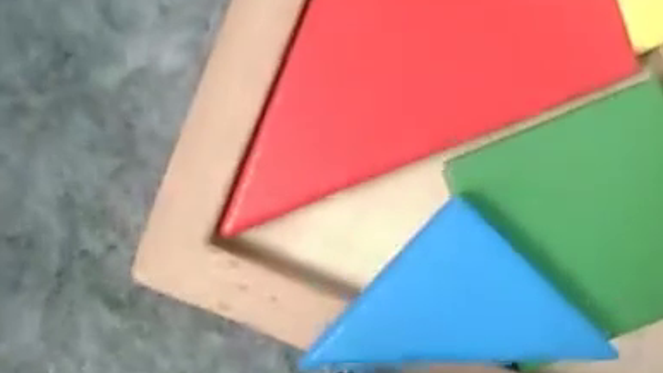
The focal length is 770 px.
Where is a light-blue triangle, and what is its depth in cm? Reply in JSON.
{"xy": [457, 311], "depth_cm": 11.8}
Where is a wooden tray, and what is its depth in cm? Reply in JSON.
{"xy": [191, 238], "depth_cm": 11.9}
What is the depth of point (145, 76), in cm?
12.4
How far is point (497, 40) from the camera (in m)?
0.115
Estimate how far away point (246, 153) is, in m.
0.118
